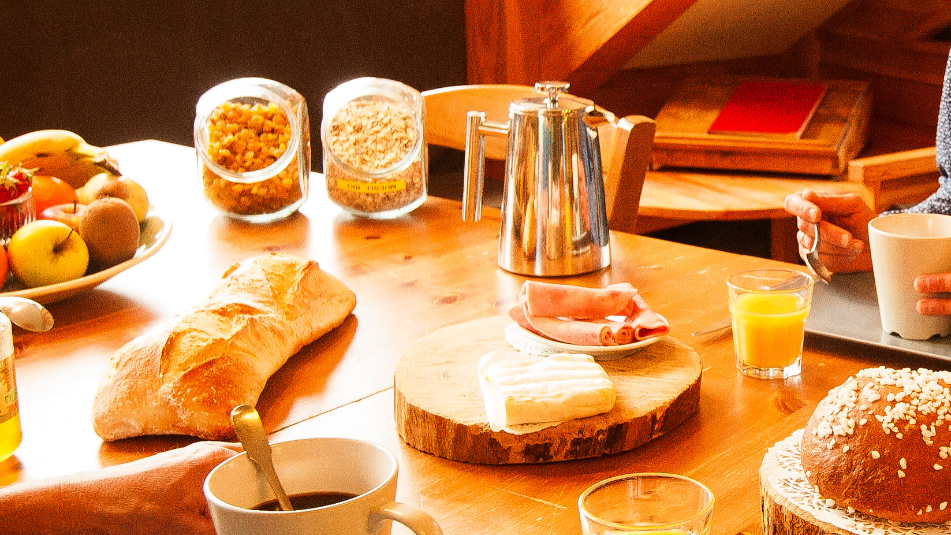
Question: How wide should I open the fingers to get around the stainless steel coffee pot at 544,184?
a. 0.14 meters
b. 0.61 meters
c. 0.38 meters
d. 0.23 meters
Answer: a.

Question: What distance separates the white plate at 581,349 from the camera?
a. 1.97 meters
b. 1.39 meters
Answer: b.

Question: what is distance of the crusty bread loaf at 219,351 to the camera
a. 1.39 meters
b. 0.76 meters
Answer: a.

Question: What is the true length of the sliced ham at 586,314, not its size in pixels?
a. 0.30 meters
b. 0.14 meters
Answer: b.

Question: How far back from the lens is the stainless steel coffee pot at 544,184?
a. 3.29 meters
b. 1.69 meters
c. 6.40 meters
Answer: b.

